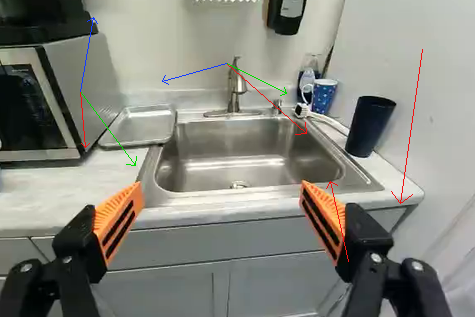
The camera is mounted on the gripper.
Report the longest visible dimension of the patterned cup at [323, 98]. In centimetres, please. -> 13.9
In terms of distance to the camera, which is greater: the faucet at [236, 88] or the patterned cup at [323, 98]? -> patterned cup
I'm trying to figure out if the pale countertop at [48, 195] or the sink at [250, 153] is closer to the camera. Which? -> pale countertop
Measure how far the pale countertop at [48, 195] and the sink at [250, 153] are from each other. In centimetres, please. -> 70.7
